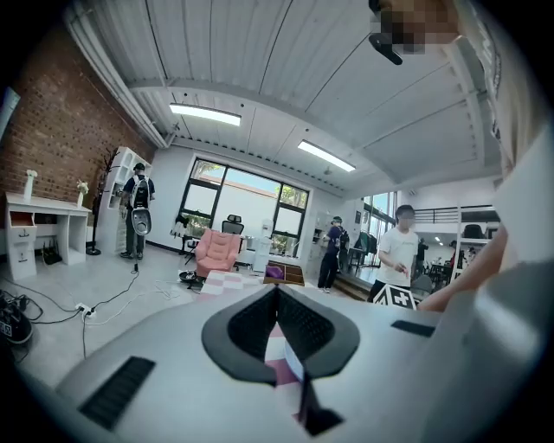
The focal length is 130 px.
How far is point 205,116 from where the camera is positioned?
1528 millimetres

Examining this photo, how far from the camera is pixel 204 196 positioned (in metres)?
3.249

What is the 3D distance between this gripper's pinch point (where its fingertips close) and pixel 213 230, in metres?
2.426

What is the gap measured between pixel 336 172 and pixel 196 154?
3.736 metres

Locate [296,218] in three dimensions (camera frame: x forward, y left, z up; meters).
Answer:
(4.066, -0.640, 0.077)

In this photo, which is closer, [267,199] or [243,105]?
[243,105]

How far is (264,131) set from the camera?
88.44 inches

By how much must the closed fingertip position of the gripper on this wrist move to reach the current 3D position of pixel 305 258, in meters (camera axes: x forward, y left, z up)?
(3.392, -0.797, -0.986)

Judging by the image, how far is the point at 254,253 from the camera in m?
3.252

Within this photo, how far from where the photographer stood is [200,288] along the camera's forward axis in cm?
166.6

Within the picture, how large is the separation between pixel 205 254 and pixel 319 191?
357.8 cm

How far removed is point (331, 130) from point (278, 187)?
233.6 cm

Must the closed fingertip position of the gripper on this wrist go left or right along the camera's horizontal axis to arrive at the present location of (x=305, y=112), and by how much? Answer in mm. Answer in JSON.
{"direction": "right", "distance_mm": 444}

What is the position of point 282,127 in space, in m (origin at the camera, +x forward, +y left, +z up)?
(2.078, -0.119, 1.698)

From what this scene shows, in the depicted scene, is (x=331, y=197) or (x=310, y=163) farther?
(x=331, y=197)

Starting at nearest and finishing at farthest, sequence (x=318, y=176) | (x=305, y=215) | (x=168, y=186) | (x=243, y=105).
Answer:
(x=243, y=105) → (x=168, y=186) → (x=318, y=176) → (x=305, y=215)

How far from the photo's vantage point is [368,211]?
4.450 metres

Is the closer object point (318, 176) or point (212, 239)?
point (212, 239)

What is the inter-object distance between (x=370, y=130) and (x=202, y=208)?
401.5cm

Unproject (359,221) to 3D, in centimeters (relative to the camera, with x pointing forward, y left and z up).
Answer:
(442.4, -313.5, -0.6)

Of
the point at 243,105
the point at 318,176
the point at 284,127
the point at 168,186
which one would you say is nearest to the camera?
the point at 243,105

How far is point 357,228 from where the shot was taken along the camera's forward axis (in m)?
4.381

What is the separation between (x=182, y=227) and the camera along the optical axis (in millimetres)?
2888

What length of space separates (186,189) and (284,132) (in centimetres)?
280.4

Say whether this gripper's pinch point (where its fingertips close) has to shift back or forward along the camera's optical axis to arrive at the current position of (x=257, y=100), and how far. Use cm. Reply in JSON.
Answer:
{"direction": "forward", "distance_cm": 129.4}

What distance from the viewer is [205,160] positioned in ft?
10.586

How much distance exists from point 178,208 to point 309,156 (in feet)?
11.200
